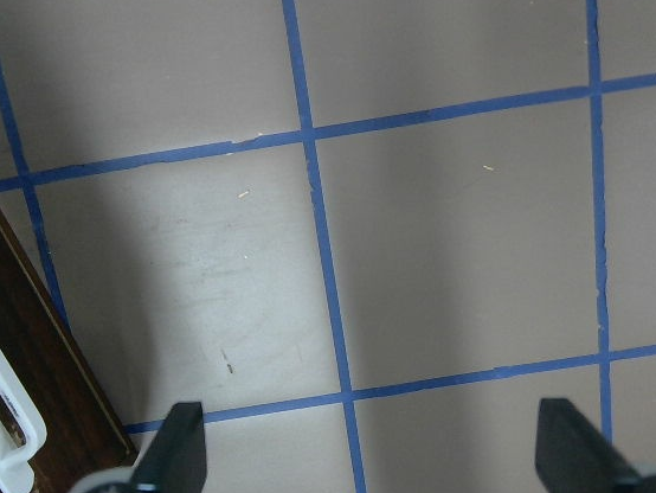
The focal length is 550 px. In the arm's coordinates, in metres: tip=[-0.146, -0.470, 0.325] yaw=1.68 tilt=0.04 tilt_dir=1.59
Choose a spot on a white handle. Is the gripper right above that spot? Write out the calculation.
White handle: pixel (6, 461)
Going straight down, the gripper lands at: (339, 243)
Error right in the image ≈ -0.209 m
Error up in the image ≈ -0.105 m
Image right, in the arm's axes = (cos(yaw), sin(yaw)) = (cos(1.68), sin(1.68)) = (-0.109, 0.994)
Image up, in the arm's axes = (-sin(yaw), cos(yaw)) = (-0.994, -0.109)
Move = error right × image right + error up × image up = -0.209 × (-0.109, 0.994) + (-0.105) × (-0.994, -0.109) = (0.127, -0.196) m
Goal = tip + move = (-0.146, -0.470) + (0.127, -0.196) = (-0.019, -0.666) m
Distance to move = √(0.127² + (-0.196)²) = 0.234 m
Lined up (within 0.02 m)? 0.234 ≥ 0.02, so no
